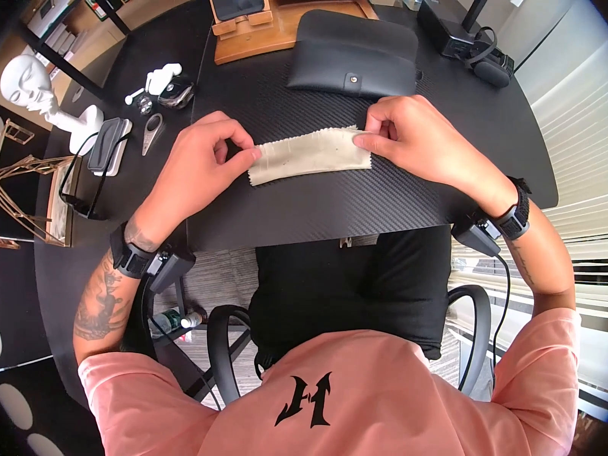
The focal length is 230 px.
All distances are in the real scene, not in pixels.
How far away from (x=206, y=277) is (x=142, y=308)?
83.6cm

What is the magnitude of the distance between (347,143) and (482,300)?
0.428 m

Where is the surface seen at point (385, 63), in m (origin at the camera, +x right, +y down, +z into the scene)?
(0.102, -0.209, 0.229)

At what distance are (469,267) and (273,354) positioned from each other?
102.8 cm

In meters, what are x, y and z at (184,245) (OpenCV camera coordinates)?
(-0.145, 0.021, 0.258)

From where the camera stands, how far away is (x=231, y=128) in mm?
218

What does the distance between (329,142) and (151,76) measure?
35.2 cm

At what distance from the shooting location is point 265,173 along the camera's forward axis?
9.74 inches

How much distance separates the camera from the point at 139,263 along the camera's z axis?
0.195 metres

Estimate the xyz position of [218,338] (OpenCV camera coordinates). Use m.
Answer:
(-0.167, 0.215, 0.398)

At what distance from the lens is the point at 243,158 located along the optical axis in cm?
23.4

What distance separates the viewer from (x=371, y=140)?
0.726 feet

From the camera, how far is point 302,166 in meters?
0.249

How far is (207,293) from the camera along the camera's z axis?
104.1 cm

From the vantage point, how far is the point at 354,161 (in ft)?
0.797

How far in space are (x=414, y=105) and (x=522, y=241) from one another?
18.8 cm

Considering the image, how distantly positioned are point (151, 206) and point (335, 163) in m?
0.196

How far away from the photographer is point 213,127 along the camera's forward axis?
20.3 centimetres
